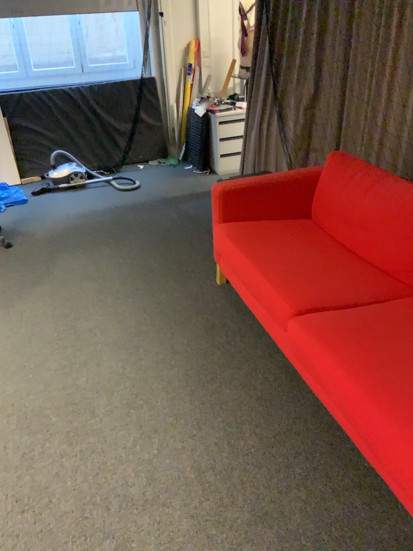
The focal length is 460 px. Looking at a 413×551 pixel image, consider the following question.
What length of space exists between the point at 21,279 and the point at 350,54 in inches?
99.2

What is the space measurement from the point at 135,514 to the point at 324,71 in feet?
9.27

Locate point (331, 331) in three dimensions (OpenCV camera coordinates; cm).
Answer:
(47, 23, 170)

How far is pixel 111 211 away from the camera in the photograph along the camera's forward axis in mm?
4031

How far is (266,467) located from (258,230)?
48.1 inches

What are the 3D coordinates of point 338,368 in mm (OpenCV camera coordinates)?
(438, 327, 1524)

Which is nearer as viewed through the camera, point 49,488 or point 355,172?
point 49,488

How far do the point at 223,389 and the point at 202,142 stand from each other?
11.2ft

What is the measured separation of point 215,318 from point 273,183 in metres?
0.82

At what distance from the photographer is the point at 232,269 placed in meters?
2.36

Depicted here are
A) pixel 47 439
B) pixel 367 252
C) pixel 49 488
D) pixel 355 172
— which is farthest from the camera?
pixel 355 172

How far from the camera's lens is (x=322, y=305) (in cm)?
188

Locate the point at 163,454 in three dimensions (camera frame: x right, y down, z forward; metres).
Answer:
(-0.16, 0.70, 1.74)

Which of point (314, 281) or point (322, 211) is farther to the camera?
point (322, 211)

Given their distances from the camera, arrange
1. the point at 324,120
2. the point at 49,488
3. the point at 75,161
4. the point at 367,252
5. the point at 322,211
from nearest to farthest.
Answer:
1. the point at 49,488
2. the point at 367,252
3. the point at 322,211
4. the point at 324,120
5. the point at 75,161

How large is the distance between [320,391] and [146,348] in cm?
101

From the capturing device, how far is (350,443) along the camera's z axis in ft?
5.65

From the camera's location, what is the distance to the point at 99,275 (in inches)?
118

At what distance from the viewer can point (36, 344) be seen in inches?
93.7

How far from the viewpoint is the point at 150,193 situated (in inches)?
173

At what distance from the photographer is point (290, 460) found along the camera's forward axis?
5.54ft

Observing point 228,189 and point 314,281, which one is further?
point 228,189

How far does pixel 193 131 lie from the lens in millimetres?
4977
